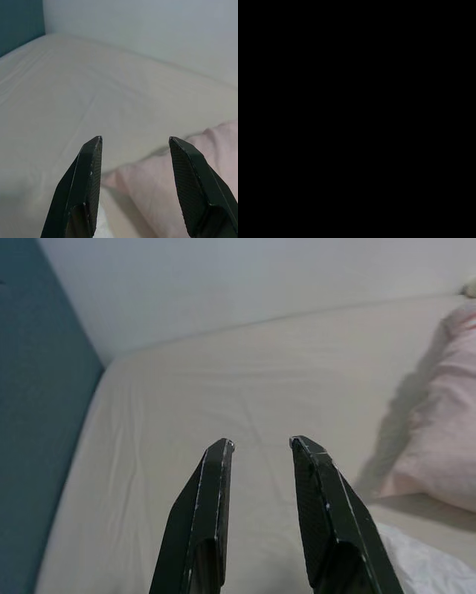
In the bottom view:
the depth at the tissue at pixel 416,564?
Approx. 37.6 cm.
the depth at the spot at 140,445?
Approx. 63.6 cm.
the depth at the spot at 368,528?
Approx. 6.9 cm.
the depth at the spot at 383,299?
Approx. 90.1 cm.
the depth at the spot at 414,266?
Approx. 84.7 cm.
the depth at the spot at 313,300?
Approx. 87.7 cm.
